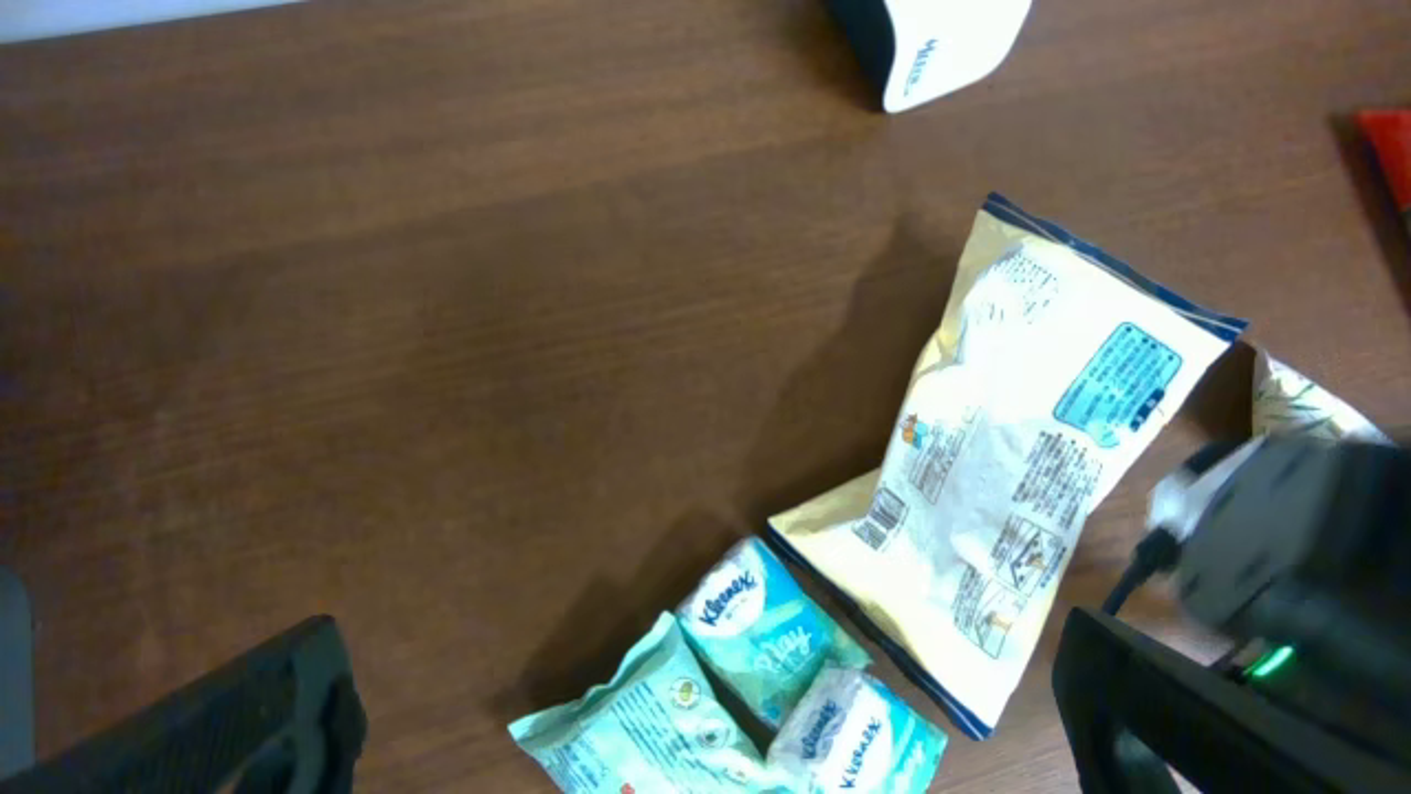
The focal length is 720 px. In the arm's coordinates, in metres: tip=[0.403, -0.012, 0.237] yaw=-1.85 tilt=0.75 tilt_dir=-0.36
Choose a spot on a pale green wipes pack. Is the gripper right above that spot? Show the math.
Pale green wipes pack: at (644, 737)
Spot straight below the gripper: (665, 626)
Offset right in the image ≈ -0.008 m
Offset up in the image ≈ -0.043 m
Image right, in the arm's axes = (cos(yaw), sin(yaw)) = (cos(-1.85), sin(-1.85)) = (-0.276, -0.961)
Image up, in the arm's axes = (-sin(yaw), cos(yaw)) = (0.961, -0.276)
Move = offset right · image right + offset up · image up = -0.008 · (-0.276, -0.961) + (-0.043) · (0.961, -0.276) = (-0.039, 0.020) m
Target = tip + move = (0.403, -0.012) + (-0.039, 0.020) = (0.364, 0.008) m
Length of the move = √((-0.039)² + 0.020²) = 0.044 m
Lined up (within 0.02 m)? 0.044 ≥ 0.02, so no
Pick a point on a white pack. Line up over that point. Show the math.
White pack: at (1070, 351)
Spot straight below the gripper: (665, 626)
Offset right in the image ≈ 0.187 m
Offset up in the image ≈ 0.125 m
Image right, in the arm's axes = (cos(yaw), sin(yaw)) = (cos(-1.85), sin(-1.85)) = (-0.276, -0.961)
Image up, in the arm's axes = (-sin(yaw), cos(yaw)) = (0.961, -0.276)
Move = offset right · image right + offset up · image up = 0.187 · (-0.276, -0.961) + 0.125 · (0.961, -0.276) = (0.069, -0.214) m
Target = tip + move = (0.403, -0.012) + (0.069, -0.214) = (0.472, -0.226) m
Length of the move = √(0.069² + (-0.214)²) = 0.225 m
Lined up before moving (within 0.02 m)? 0.225 ≥ 0.02, so no
